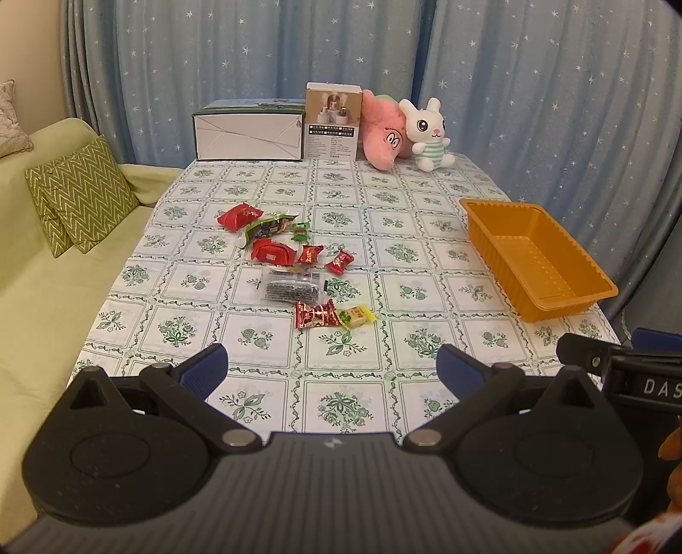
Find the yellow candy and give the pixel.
(x=357, y=316)

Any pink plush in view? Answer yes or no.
Yes.

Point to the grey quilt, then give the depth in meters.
Not in the image.

